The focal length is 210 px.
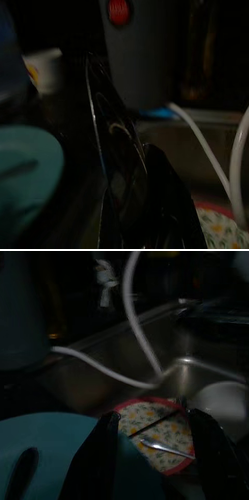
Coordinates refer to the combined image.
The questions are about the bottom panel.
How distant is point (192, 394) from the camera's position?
22.46 inches

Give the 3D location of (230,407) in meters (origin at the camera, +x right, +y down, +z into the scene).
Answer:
(0.252, 0.076, 0.483)

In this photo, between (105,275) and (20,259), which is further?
(105,275)

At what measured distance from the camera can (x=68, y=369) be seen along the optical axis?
16.37 inches

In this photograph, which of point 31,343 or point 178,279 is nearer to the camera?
point 31,343

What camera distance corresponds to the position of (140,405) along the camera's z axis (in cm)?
52.6

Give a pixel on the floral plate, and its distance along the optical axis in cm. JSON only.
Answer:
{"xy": [154, 432], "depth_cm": 46.3}

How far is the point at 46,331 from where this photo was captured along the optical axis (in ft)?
1.223

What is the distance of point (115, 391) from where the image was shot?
53.0cm

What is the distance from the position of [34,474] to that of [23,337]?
0.225 metres

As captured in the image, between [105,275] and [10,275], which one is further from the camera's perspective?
[105,275]

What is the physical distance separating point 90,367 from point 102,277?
0.686 feet

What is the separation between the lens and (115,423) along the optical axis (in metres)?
0.103

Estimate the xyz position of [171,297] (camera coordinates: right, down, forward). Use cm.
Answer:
(14.9, -24.7, 65.2)

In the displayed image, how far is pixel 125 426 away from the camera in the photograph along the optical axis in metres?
0.481

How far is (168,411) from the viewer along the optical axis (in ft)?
1.665

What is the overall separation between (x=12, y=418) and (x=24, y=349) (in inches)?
6.67

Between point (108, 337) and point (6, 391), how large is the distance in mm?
253
